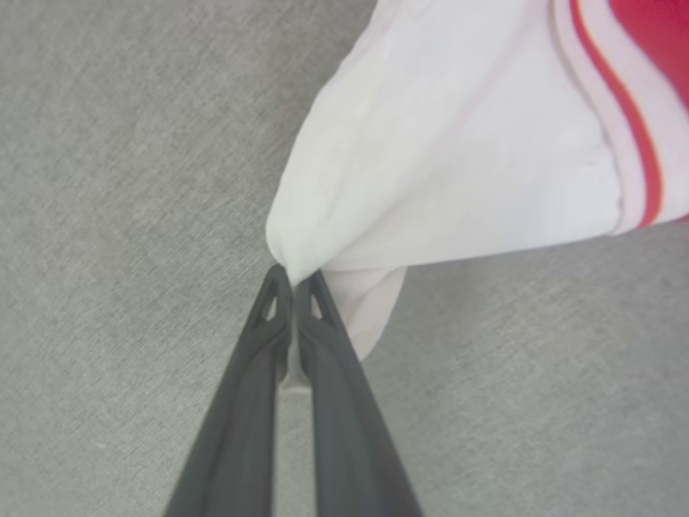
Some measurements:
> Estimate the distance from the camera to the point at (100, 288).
~14.2 centimetres
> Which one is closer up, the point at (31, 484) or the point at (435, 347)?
The point at (435, 347)
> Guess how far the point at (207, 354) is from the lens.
~14.5 centimetres
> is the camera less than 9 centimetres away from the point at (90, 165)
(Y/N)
N
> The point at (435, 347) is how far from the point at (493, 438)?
~4.9 centimetres
